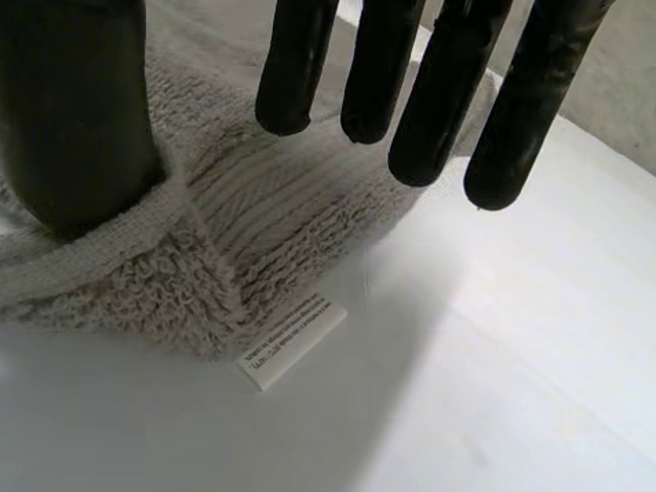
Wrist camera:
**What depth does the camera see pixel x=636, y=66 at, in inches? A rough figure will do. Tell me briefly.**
The scene depth at pixel x=636, y=66 is 24 inches.

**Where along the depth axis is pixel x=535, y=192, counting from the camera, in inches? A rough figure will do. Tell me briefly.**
The scene depth at pixel x=535, y=192 is 18 inches.

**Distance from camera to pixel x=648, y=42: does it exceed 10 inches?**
Yes.

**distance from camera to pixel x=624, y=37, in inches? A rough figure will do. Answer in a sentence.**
Relative to the camera, pixel x=624, y=37 sits at a depth of 24 inches.

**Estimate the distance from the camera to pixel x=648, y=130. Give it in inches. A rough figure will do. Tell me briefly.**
Pixel x=648, y=130 appears at a camera distance of 25 inches.

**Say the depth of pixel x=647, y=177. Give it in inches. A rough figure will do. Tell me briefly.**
Along the camera's viewing axis, pixel x=647, y=177 is 24 inches out.

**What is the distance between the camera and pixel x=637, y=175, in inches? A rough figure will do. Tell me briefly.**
Pixel x=637, y=175 appears at a camera distance of 24 inches.

